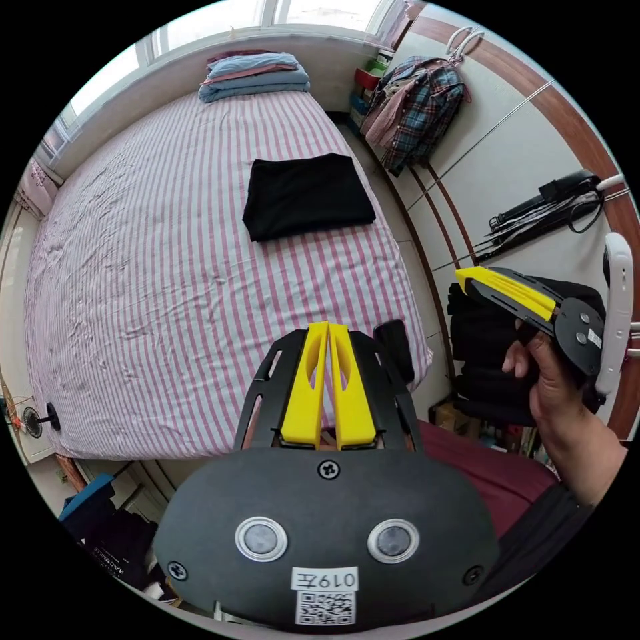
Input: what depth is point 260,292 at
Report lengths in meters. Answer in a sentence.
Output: The estimated depth of point 260,292 from the camera is 0.459 m.
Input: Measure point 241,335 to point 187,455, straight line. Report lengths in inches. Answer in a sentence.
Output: Measured point to point, point 241,335 and point 187,455 are 17.0 in apart.
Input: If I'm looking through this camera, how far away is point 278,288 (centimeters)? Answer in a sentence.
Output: The depth of point 278,288 is 46.5 cm.
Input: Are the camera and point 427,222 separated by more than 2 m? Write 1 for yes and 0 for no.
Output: 0
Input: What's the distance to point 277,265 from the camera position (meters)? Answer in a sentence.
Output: Point 277,265 is at a depth of 0.468 m.
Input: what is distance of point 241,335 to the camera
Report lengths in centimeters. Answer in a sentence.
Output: The camera is separated from point 241,335 by 45.0 cm.
